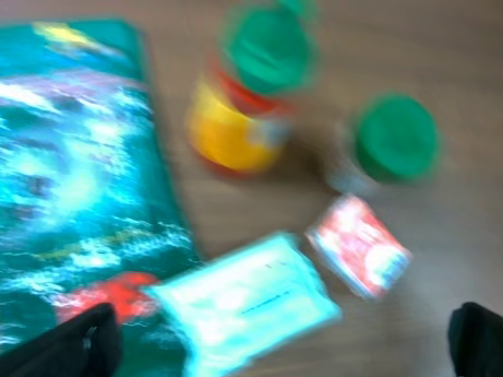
Operator: If every pixel's y is replaced by the image height minus y, which side of the pale tissue pack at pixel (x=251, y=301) does the packet at pixel (x=362, y=252) land on, left or right? Answer in JSON.
Robot: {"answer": "right"}
Operator: If the bottle at pixel (x=261, y=67) were moved slightly leftward in the frame, would it get farther from the packet at pixel (x=362, y=252) in the image? Answer in JSON.
Robot: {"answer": "yes"}
